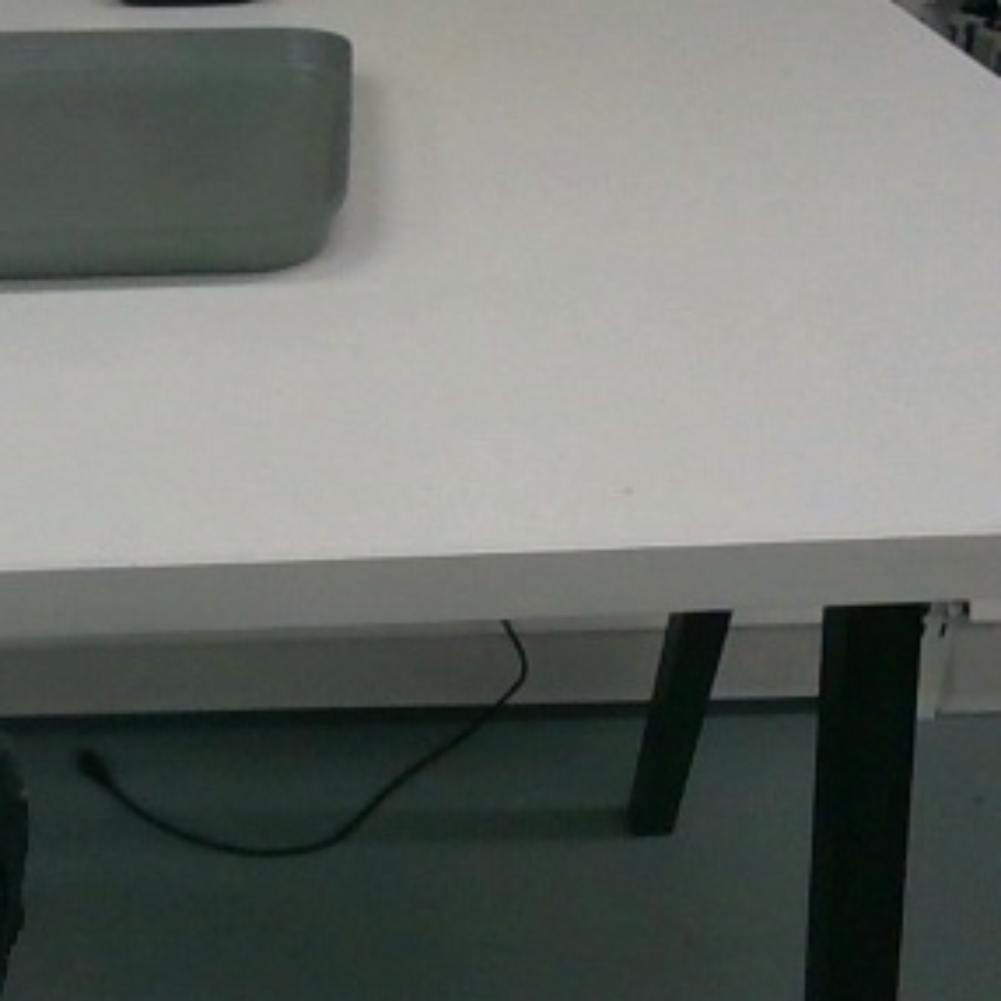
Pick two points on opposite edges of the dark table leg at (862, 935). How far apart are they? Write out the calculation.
Actual span ≈ 4.3 cm
Opposite edges: (810, 933), (898, 938)
Span in the image = √((898 − 810)² + (938 − 933)²) = 88 px
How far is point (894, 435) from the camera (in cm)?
38.0
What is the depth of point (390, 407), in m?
0.391
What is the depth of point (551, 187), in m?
0.548
